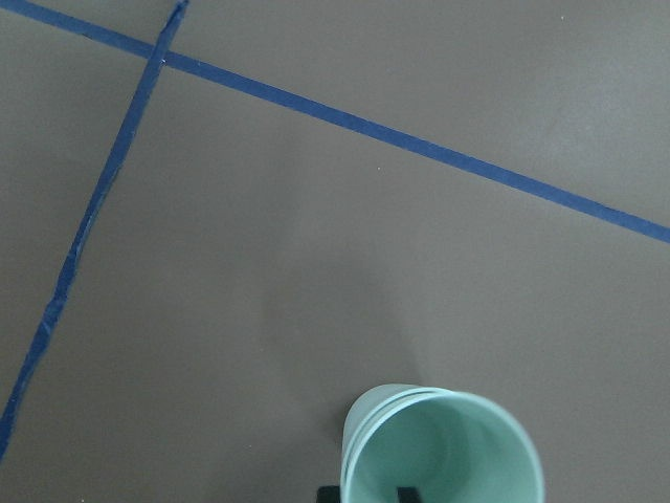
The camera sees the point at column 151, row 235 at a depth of 12 inches.
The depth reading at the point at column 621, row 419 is 12 inches.
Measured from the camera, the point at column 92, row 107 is 12 inches away.
